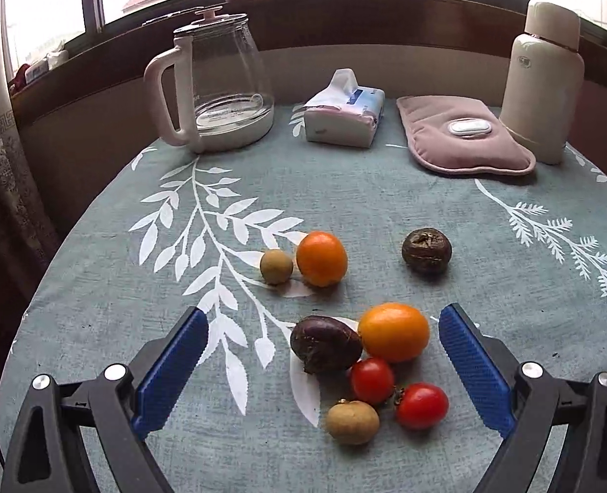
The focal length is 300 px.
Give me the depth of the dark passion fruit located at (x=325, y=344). approximately 6.1 inches
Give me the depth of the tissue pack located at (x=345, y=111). approximately 13.9 inches
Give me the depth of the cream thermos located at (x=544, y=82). approximately 10.3 inches
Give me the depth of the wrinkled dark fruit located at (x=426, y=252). approximately 8.4 inches
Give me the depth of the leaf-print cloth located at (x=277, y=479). approximately 5.1 inches
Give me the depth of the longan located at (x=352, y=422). approximately 5.2 inches
